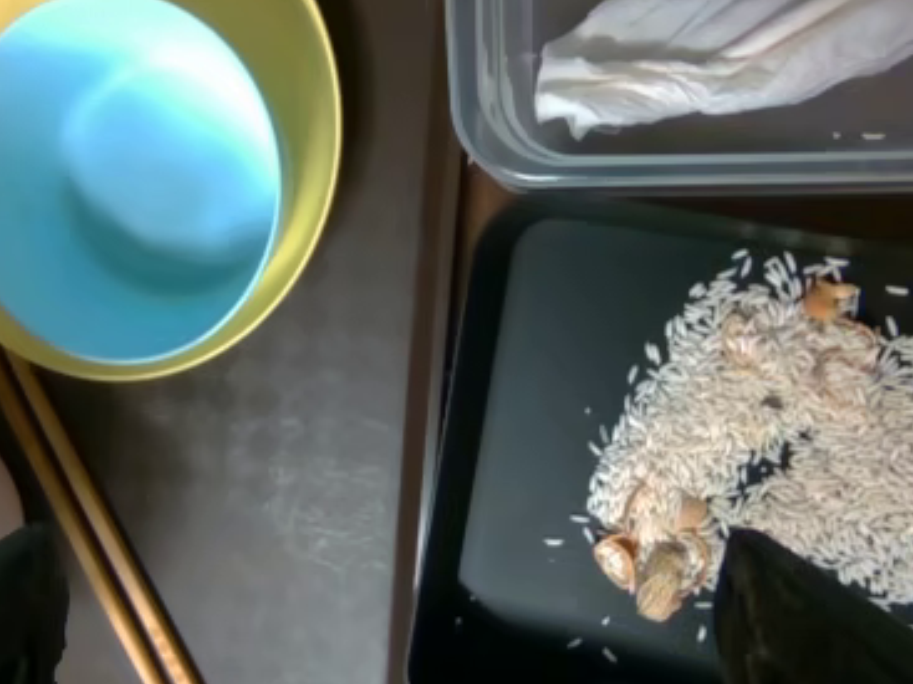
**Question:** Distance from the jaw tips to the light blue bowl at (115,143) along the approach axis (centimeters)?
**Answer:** 23.2 centimeters

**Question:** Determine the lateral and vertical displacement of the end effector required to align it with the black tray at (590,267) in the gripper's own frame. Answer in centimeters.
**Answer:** right: 7.1 centimeters, down: 3.3 centimeters

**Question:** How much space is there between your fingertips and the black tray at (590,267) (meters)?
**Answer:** 0.201 meters

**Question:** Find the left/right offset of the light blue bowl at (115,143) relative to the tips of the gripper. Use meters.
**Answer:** left: 0.102 meters

